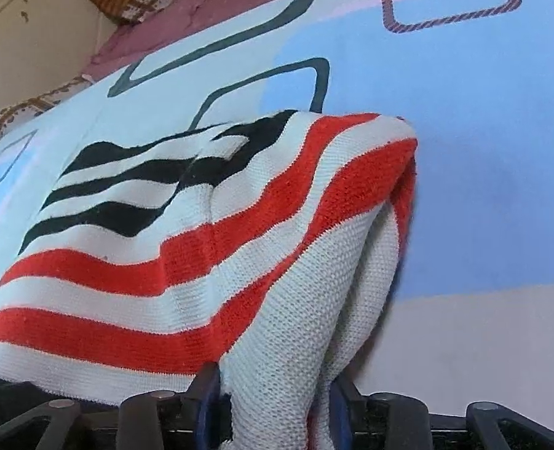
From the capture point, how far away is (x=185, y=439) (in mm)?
88

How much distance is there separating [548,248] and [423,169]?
0.071 m

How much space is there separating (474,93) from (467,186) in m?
0.068

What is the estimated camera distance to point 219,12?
1.400 meters

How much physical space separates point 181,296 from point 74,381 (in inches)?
2.03

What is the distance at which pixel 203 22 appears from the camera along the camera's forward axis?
1.400 meters

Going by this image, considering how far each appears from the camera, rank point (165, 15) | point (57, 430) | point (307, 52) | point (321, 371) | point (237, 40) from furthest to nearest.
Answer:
1. point (165, 15)
2. point (237, 40)
3. point (307, 52)
4. point (321, 371)
5. point (57, 430)

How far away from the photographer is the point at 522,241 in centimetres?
15.4

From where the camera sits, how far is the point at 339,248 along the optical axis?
0.411 ft

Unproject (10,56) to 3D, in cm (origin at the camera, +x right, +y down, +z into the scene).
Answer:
(-82.9, -54.7, 119.9)

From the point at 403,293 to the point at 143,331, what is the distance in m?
0.097

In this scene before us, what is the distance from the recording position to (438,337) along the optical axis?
147 mm

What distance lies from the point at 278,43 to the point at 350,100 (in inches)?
5.44

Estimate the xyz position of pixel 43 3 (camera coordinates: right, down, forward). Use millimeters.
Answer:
(-814, -801, 1340)

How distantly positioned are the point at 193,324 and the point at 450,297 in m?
0.091

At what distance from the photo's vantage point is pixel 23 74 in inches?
48.70

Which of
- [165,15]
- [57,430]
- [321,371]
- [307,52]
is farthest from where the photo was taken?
[165,15]

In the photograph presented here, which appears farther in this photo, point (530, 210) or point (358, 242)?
point (530, 210)

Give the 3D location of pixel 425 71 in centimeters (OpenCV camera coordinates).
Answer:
(8.6, -9.1, 24.9)

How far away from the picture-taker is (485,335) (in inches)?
5.47

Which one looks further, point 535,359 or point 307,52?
point 307,52

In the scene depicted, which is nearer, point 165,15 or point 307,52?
point 307,52

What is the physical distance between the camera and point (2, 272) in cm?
33.3
